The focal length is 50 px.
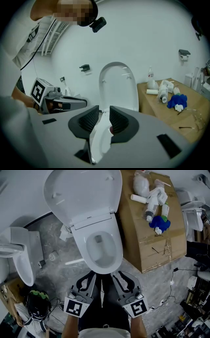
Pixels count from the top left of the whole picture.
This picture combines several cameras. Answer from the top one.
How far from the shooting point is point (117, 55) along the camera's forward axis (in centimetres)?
62.1

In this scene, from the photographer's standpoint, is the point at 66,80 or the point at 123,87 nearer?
the point at 123,87

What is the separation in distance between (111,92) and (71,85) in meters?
1.249

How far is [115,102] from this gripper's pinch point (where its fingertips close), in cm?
45.5

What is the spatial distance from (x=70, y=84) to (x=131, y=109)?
1533 millimetres

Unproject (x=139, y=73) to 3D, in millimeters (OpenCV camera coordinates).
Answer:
(462, -120, 572)

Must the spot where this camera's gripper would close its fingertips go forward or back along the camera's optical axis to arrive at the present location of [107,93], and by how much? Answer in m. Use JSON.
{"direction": "forward", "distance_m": 0.425}

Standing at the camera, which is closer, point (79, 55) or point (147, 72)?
point (147, 72)

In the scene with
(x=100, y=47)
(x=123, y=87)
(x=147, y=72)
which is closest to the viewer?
(x=123, y=87)

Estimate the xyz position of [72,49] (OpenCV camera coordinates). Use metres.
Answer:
(-0.738, -0.756, 0.906)

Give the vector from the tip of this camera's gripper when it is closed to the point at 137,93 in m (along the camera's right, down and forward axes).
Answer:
(0.295, 0.043, 0.275)

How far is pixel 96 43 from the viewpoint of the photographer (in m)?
0.676

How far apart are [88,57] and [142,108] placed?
103.0 cm

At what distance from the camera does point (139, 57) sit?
51.7 centimetres

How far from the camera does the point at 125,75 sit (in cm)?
44.4

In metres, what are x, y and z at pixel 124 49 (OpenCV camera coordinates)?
(0.268, -0.443, 0.560)

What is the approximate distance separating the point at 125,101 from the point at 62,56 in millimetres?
1875

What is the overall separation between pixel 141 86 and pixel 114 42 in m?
0.677

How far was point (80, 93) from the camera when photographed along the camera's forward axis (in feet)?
3.868

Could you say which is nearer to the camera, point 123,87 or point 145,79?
point 123,87

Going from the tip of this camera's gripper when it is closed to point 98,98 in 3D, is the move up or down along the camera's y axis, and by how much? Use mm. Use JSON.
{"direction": "down", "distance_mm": 270}

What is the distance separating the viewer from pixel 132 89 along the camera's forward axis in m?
0.429

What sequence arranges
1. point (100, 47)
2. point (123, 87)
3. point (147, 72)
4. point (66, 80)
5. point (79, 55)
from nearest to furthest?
point (123, 87), point (147, 72), point (100, 47), point (79, 55), point (66, 80)

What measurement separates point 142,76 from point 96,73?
0.703 metres

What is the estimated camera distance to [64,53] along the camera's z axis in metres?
1.049

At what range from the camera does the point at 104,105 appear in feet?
1.781

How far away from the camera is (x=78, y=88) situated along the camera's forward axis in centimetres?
114.7
